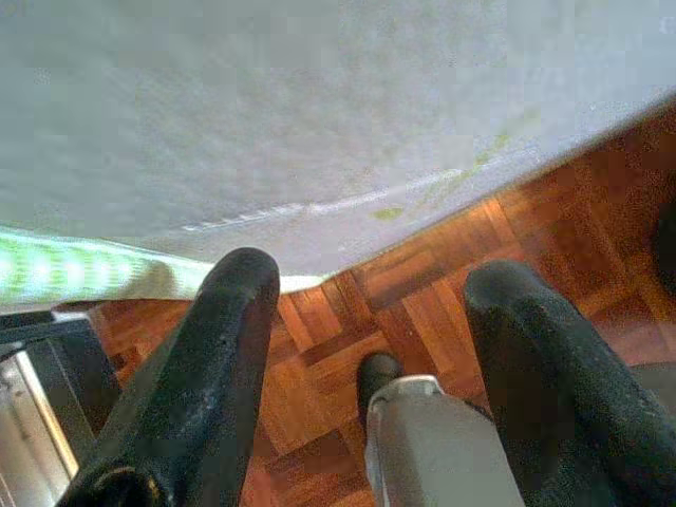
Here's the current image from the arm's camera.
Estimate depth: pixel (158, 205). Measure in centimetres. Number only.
10.3
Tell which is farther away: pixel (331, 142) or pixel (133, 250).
pixel (133, 250)
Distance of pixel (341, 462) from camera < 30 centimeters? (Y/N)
N
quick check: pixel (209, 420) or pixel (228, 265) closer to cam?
pixel (209, 420)
